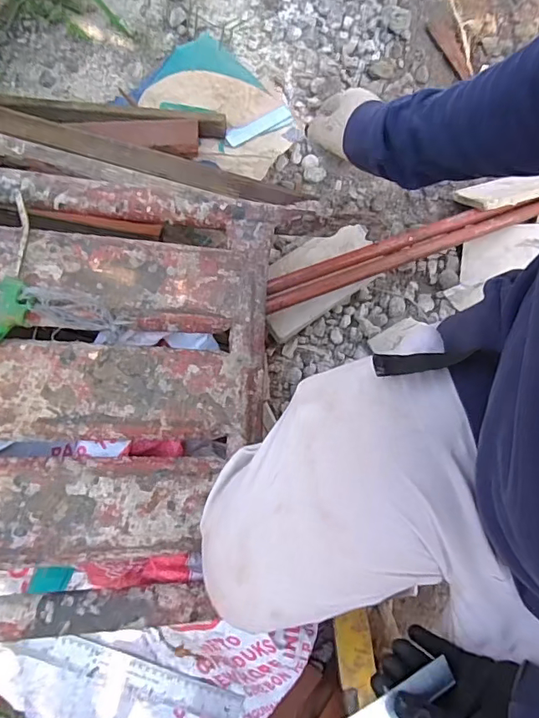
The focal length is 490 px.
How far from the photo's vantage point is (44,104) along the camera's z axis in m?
0.78

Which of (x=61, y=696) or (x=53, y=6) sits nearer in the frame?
(x=61, y=696)

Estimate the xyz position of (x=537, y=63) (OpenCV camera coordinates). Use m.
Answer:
(0.210, -0.231, 0.378)

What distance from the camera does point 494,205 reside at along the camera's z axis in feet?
2.31

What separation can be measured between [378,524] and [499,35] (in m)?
0.86

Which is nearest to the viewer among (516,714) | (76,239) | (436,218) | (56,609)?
(516,714)

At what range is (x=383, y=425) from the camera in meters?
0.40

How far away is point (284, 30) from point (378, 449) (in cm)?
77.2

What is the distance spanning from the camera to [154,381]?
0.55 meters

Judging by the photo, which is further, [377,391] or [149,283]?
[149,283]

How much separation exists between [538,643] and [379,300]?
1.623 feet

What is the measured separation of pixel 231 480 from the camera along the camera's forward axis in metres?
0.47

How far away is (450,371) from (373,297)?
0.39 metres

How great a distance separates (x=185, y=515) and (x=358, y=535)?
0.22 metres

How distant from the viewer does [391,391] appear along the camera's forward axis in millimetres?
409

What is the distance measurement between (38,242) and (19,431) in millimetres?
204

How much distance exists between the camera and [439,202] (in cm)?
77.9

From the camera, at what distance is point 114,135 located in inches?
28.91

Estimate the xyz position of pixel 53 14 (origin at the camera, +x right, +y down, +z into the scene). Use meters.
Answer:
(-0.372, -0.594, 0.846)

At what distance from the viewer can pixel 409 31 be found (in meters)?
0.82

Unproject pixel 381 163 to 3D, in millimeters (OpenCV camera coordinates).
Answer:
(120, -210, 520)

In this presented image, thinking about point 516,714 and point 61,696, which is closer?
point 516,714

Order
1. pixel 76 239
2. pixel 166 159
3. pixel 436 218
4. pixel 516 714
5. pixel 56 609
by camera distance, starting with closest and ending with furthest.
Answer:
1. pixel 516 714
2. pixel 56 609
3. pixel 76 239
4. pixel 166 159
5. pixel 436 218
